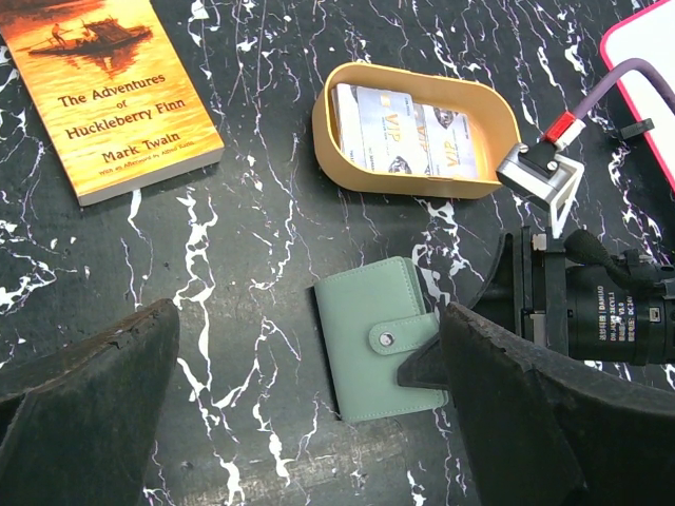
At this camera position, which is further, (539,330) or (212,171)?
(212,171)

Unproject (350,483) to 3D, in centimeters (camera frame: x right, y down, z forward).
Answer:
(0.9, 16.4, 32.2)

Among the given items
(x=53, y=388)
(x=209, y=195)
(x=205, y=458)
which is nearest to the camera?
(x=53, y=388)

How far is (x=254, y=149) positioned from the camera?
367 mm

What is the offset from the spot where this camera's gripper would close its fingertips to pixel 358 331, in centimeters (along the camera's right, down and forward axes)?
(2.4, 3.6, 17.1)

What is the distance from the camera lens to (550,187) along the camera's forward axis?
27.6 cm

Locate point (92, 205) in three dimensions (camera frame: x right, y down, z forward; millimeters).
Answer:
(-171, -33, 308)

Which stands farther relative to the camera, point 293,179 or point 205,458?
point 293,179

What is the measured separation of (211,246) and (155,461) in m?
0.148

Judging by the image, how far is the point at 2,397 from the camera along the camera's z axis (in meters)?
0.068

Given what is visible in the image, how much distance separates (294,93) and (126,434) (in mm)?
345

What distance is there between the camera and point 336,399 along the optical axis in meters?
0.328

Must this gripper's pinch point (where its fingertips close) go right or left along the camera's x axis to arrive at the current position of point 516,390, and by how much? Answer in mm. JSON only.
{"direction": "right", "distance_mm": 46}

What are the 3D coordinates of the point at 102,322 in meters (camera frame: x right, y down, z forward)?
(-0.155, 0.045, 0.291)

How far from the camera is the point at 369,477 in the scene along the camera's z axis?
329 millimetres

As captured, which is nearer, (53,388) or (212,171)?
(53,388)

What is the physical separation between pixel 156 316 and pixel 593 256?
242 millimetres

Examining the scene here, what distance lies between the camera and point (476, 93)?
0.430 metres

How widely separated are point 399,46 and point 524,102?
0.155 m

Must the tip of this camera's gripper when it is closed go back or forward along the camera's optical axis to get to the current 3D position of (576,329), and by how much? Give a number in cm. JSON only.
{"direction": "forward", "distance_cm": 10.8}

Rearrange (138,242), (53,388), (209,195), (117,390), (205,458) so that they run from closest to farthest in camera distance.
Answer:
(53,388) < (117,390) < (205,458) < (138,242) < (209,195)

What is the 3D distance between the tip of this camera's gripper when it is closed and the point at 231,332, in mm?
187

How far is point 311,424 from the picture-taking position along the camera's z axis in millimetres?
324

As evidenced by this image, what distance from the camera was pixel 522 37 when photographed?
1.761 feet

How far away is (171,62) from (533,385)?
34.2cm

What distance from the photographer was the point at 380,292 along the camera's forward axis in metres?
0.318

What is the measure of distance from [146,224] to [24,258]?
7.9 cm
